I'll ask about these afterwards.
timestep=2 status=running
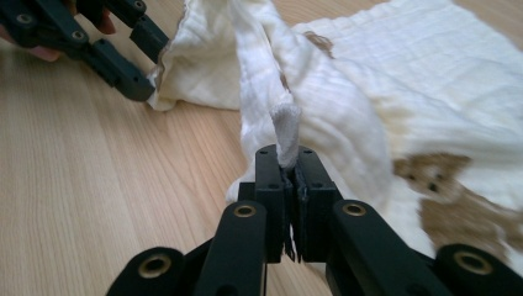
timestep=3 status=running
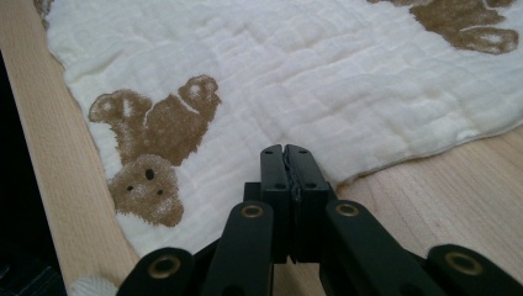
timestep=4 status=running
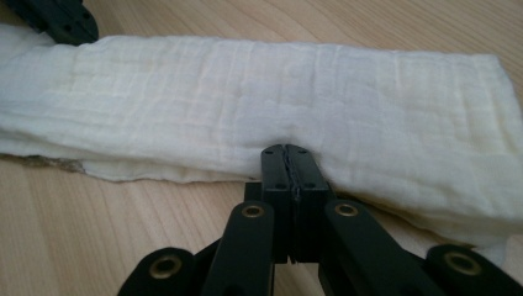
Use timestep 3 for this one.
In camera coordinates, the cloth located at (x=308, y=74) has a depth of 132 millimeters.
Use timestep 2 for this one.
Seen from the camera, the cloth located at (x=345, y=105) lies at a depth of 128 millimeters.
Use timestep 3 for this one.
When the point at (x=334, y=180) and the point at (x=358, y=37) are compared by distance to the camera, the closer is the point at (x=334, y=180).
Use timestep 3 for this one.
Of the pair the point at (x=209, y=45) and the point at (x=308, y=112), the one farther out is the point at (x=209, y=45).
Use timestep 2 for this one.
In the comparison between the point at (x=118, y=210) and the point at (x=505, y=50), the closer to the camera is the point at (x=118, y=210).
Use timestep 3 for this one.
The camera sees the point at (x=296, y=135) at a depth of 120 millimeters.
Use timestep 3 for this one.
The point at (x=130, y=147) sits 125 millimeters from the camera.
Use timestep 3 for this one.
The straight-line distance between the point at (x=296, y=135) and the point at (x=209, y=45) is 72 millimeters.
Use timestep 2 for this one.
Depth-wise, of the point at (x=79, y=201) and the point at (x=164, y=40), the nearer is the point at (x=79, y=201).
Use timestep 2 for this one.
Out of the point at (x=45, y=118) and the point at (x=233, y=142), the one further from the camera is the point at (x=45, y=118).
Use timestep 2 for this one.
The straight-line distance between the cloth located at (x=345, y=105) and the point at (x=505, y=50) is 158 millimeters.
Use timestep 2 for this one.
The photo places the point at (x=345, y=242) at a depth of 62 millimeters.
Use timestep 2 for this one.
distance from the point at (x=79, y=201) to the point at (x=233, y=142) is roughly 100 millimeters
